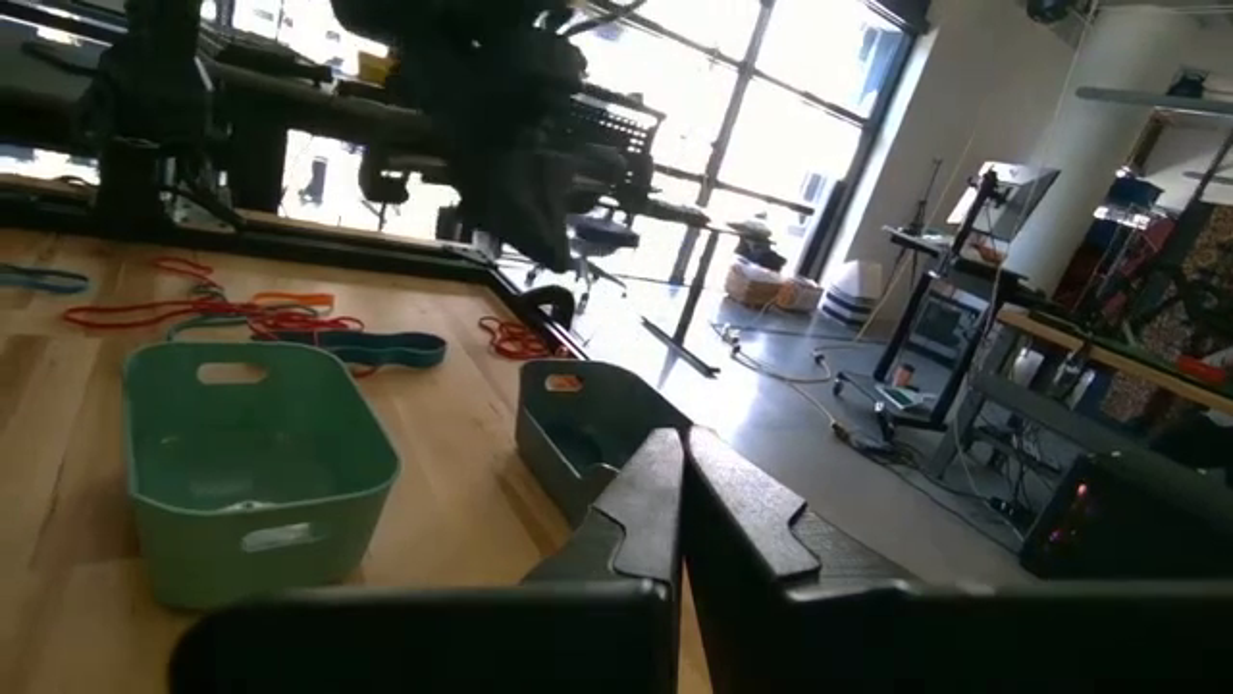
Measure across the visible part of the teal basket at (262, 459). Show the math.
True span ≈ 13.9 cm
Opposite edges: (129, 479), (398, 464)
Span in the image = √((398 − 129)² + (479 − 464)²) = 269 px
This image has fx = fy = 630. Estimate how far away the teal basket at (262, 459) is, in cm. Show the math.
Distance = focal length × true span ÷ span in the image = 630 × 13.9 ÷ 269 = 32.6 cm
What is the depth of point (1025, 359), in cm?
299.0
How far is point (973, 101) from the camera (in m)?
5.01
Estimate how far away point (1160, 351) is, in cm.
270.9
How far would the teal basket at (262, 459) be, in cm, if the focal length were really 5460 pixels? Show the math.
Distance = focal length × true span ÷ span in the image = 5460 × 13.9 ÷ 269 = 282.1 cm
